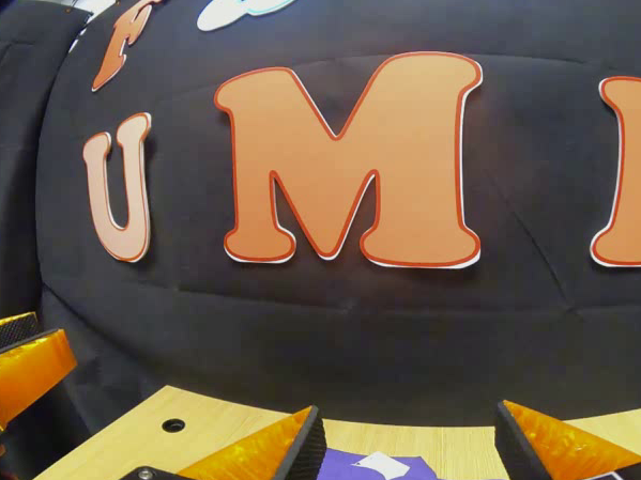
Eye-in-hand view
<question>So how far away from us is the worktop at (x=138, y=452) in this picture? No need to be exact.</question>
<answer>Roughly 46 cm.</answer>
<question>Find the depth of the spot at pixel (x=195, y=200). No need to be exact.</question>
<answer>Roughly 51 cm.</answer>
<question>What depth would a depth sensor at the camera report for the spot at pixel (x=605, y=57)? No need to be exact.</question>
<answer>Roughly 27 cm.</answer>
<question>I'm trying to figure out how much farther back the spot at pixel (x=290, y=307) is than the spot at pixel (x=532, y=203). Any idea? No need to be exact.</question>
<answer>Roughly 15 cm.</answer>
